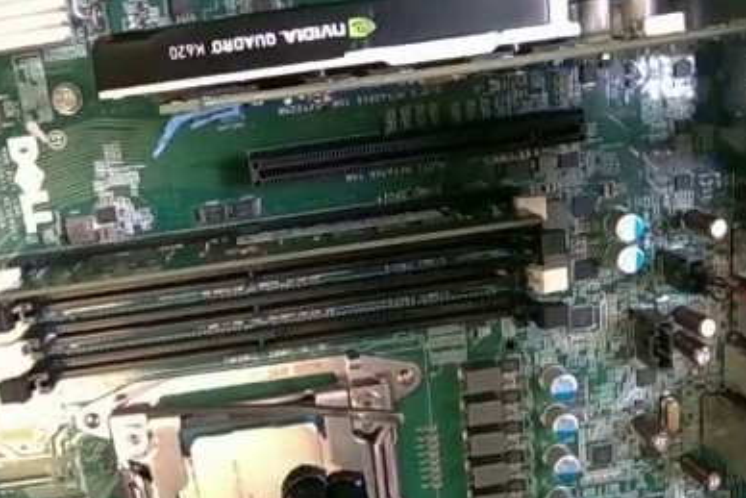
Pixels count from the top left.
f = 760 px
To set a cup down as far from the cpu as possible, which side of the image should it go on, left or right?
Answer:
right
If the cpu were shoved to the right across the picture, would it head toward the middle or the edge?
Answer:
the middle
Would the black graphics card at <345, 41> lead if the black graphics card at <345, 41> and the cpu got reeled in toward the camera together?
Answer:
yes
Printing this photo line by line beginning at the top, would the black graphics card at <345, 41> start printing later than the cpu?
Answer:
no
